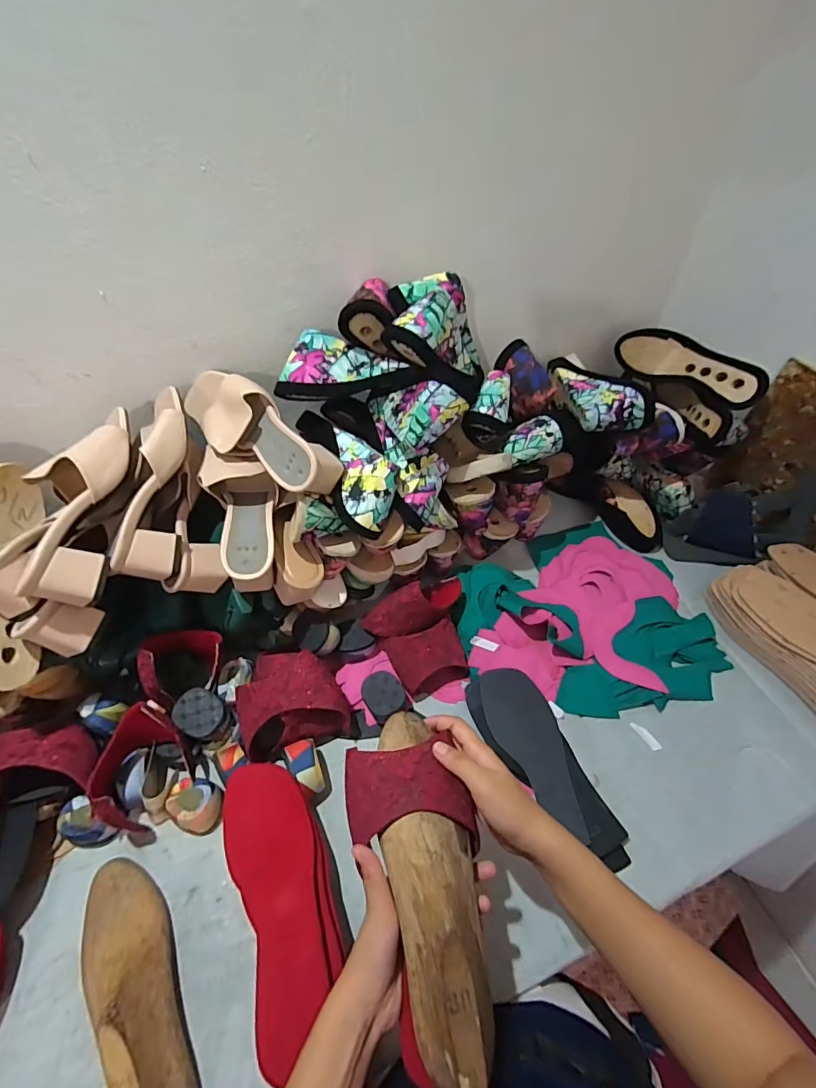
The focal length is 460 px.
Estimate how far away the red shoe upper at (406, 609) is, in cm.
62.7
